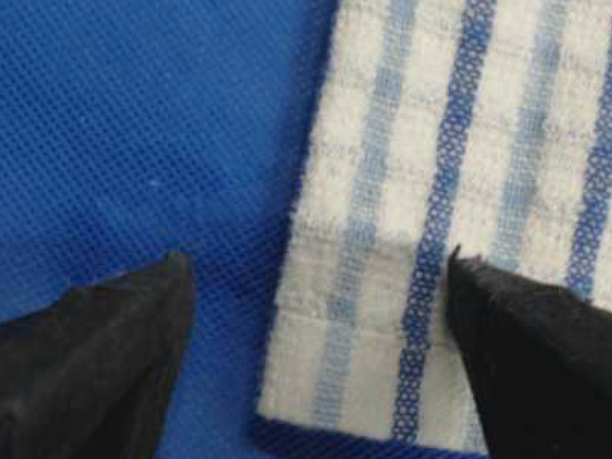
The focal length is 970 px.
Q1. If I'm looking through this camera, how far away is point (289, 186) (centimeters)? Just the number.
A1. 16.0

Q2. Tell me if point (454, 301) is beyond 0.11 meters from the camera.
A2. Yes

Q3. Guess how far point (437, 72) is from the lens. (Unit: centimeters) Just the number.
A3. 16.1

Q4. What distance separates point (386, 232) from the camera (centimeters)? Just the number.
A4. 15.8

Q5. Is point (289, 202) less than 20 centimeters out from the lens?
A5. Yes

